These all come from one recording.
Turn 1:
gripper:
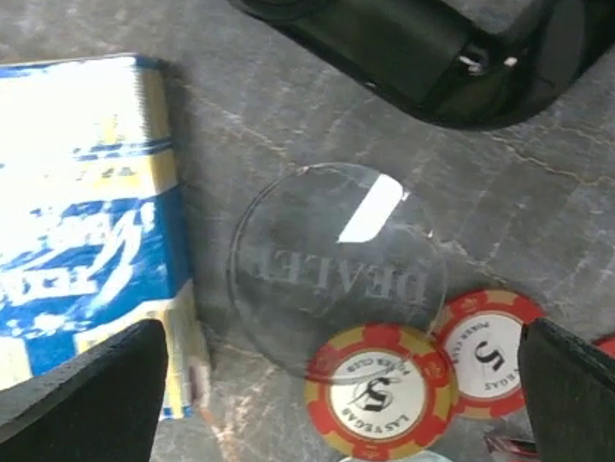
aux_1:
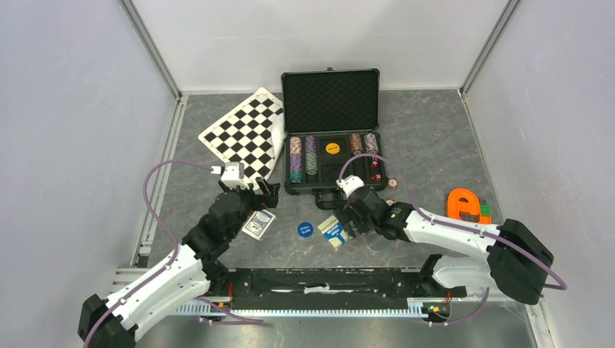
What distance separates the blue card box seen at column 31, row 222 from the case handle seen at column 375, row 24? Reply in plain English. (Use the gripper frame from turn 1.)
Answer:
It's about 9.2 cm.
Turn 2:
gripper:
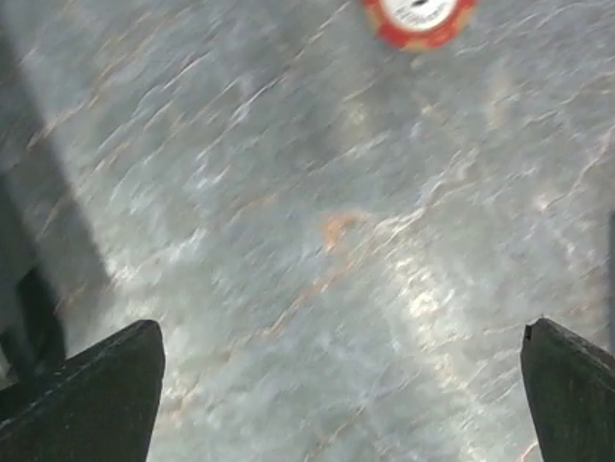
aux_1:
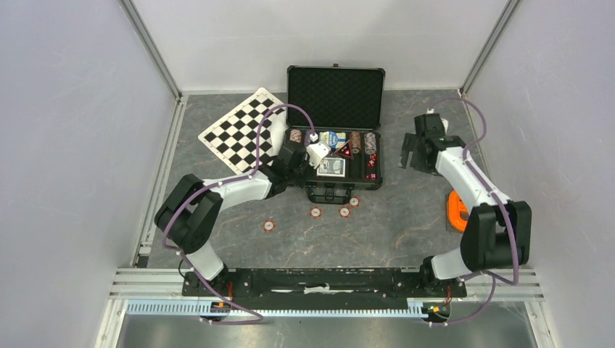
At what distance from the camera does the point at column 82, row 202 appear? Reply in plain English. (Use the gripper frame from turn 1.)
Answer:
15.3 cm or so.
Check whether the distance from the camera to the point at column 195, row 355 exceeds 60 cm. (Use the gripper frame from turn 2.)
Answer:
Nope
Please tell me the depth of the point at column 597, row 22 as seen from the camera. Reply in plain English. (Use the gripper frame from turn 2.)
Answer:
22.3 cm or so.
